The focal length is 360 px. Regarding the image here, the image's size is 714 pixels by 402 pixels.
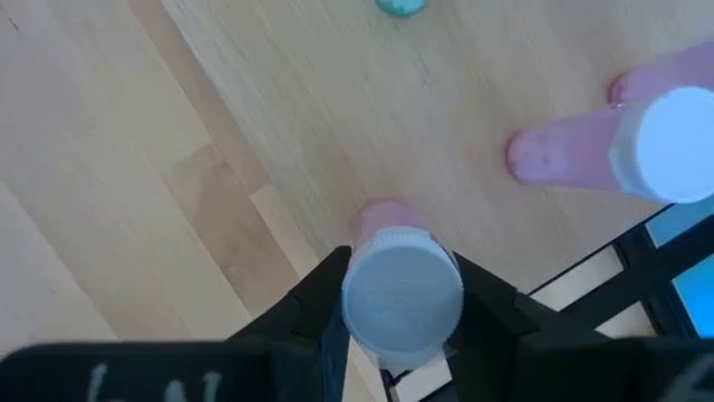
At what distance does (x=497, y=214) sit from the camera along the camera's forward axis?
0.141m

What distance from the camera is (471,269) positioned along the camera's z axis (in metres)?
0.086

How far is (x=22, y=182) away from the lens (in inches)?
10.15

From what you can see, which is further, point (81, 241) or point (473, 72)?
point (81, 241)

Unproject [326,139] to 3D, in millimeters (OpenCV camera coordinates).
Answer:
(-11, -21, 132)

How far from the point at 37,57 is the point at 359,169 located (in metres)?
0.269

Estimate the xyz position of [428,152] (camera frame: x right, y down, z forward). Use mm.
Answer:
(27, -17, 136)

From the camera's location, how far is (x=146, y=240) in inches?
10.63

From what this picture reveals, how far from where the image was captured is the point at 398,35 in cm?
13.1

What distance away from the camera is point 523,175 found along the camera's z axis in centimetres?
13.4

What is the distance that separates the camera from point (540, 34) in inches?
5.37

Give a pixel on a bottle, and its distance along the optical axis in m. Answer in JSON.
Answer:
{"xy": [403, 300], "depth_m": 0.077}

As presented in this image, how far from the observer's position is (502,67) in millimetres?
136

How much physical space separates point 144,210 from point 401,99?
0.737ft

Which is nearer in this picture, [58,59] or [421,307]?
[421,307]

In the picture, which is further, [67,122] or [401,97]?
[67,122]

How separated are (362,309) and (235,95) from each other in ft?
0.294

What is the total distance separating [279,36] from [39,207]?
0.824 feet
